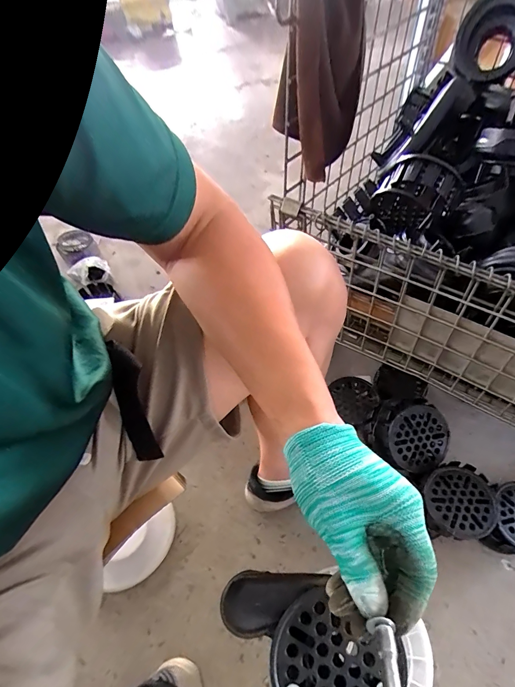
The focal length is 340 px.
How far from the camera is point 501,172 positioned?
62.4 centimetres

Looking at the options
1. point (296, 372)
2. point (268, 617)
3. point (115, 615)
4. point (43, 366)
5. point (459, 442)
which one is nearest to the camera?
point (296, 372)

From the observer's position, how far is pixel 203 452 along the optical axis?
2.566 feet

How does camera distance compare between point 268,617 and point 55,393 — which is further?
point 268,617

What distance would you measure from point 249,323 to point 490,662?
0.693 meters

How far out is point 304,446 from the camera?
0.233 meters

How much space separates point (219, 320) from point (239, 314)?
0.031 m

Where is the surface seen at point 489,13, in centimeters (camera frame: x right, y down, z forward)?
(50.9, -68.0, 82.0)

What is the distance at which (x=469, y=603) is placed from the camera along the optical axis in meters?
0.497

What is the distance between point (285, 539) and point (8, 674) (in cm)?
46.6

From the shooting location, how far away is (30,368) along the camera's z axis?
11.15 inches

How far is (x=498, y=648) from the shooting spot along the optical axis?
44.1cm

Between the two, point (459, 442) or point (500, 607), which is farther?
point (459, 442)

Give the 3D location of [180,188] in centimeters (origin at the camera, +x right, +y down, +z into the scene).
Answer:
(-5.5, -11.4, 31.3)

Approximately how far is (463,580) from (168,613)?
0.561m

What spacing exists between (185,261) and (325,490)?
0.236m

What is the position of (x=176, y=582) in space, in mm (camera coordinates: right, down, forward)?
(-153, 465, 606)

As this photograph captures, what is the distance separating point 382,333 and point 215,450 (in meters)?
0.465

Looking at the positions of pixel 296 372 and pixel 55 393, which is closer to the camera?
pixel 296 372

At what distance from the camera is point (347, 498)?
0.202 meters

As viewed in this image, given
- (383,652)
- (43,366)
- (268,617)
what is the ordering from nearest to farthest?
(383,652) → (43,366) → (268,617)

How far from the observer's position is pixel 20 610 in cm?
31.1

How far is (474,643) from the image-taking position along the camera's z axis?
0.454 metres
